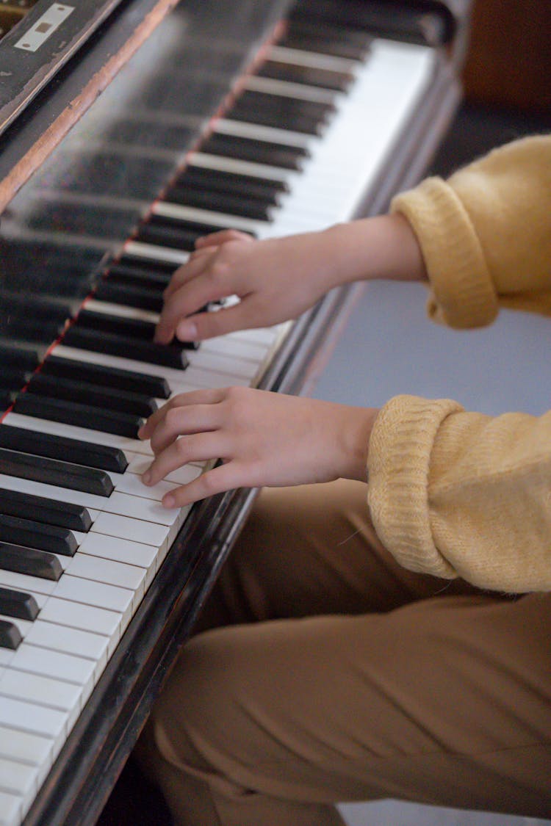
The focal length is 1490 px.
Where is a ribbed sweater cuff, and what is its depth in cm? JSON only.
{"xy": [405, 480], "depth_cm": 90.8}
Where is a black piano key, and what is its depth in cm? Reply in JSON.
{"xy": [79, 414], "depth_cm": 100.7}
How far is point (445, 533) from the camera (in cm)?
91.1
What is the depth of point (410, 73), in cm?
140.0
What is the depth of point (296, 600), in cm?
112.3
